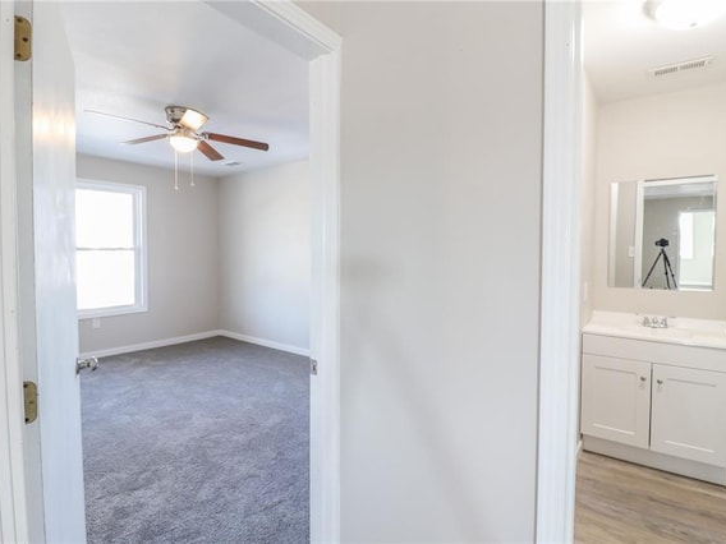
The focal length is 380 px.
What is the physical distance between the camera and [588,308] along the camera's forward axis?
2.77 metres

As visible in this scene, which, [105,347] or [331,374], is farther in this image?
[105,347]

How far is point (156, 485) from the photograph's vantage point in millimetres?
2342

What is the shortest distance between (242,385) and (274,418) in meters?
0.99

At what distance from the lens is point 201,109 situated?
10.5ft

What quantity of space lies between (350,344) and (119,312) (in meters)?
4.99

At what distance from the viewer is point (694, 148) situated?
8.42 ft

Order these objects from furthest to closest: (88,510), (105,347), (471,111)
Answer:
(105,347)
(88,510)
(471,111)

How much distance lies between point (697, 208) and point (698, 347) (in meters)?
1.05

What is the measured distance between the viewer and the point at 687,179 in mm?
2610

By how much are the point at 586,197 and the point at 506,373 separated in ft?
6.28

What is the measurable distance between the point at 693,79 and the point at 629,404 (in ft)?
7.17

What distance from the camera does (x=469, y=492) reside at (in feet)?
3.94

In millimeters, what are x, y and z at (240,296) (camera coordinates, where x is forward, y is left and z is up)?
(6069, 1905, -392)

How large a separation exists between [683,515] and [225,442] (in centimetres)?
289

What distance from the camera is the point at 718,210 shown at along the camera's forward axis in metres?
2.51

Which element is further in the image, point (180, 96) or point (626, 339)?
point (180, 96)

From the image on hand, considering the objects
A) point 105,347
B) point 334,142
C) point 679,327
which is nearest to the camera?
point 334,142

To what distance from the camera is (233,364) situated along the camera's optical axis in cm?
483

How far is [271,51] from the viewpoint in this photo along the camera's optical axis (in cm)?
227

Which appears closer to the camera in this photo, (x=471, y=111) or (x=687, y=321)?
(x=471, y=111)

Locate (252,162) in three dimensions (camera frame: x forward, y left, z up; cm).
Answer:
(518, 148, 147)

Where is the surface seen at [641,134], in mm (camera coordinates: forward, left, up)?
(2732, -2075, 1024)
